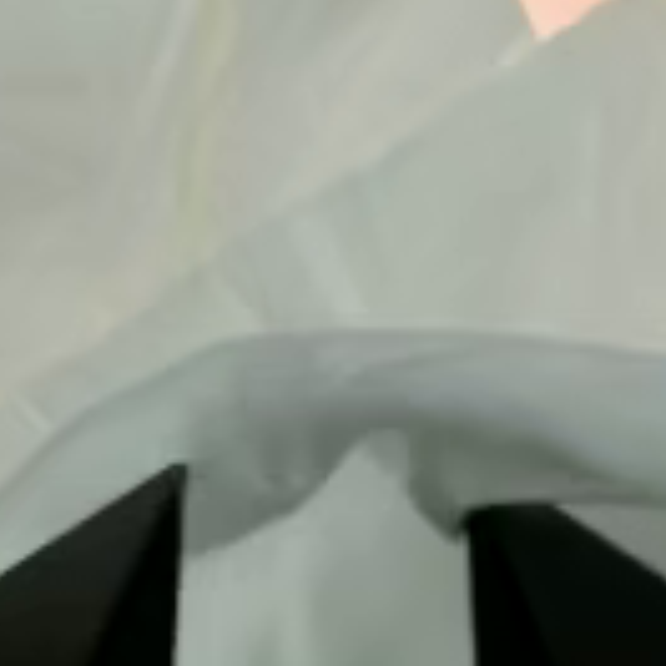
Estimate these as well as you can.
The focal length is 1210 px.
Camera-to-point 103,78 range (centimeters)? Return JSON.

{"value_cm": 25.0}

Tell me the distance between the camera and point 2,83. (in centimeters) Return JSON.

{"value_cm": 24.7}

Length of the straight line joining point 32,133 and point 103,78 (centimeters)? Return JSON.

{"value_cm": 1.9}

How much distance separates the camera from point 83,2 (centimeters)? Return JSON.

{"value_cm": 24.7}

Given 20 cm, is point 32,133 nearer the camera than that? Return JSON.

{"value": false}

